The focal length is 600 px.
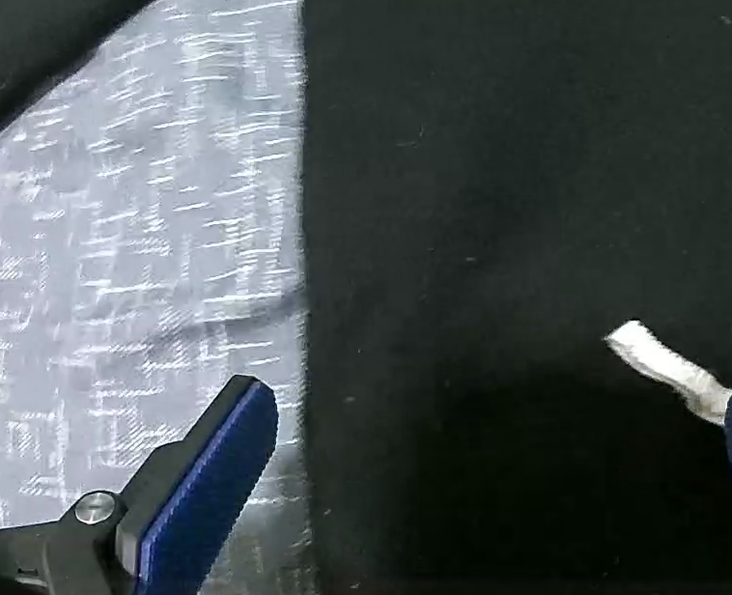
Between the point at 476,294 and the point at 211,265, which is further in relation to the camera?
the point at 211,265

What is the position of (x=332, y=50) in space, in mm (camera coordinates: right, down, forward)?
(-11, -65, 151)

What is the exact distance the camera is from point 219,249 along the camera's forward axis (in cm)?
15.5

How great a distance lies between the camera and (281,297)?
0.489 feet

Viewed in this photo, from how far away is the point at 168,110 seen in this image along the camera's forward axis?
17.0 centimetres

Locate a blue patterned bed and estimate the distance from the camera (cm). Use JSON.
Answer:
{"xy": [63, 278], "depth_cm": 16.3}

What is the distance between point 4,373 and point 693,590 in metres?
0.188

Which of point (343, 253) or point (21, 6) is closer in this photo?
point (343, 253)

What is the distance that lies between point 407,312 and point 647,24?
0.316 feet

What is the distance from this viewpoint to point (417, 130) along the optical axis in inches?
5.42

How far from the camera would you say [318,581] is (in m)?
0.125

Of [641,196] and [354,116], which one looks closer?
[641,196]

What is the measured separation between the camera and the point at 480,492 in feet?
0.383

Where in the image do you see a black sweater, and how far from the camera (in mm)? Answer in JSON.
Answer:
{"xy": [643, 35], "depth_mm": 130}

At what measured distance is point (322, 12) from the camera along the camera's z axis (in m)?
0.156

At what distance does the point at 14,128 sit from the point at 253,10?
3.96 inches

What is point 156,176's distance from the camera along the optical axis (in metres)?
0.165

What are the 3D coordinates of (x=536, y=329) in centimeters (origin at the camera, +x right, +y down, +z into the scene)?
(3.5, 0.7, 12.2)

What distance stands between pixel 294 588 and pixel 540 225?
0.101 m
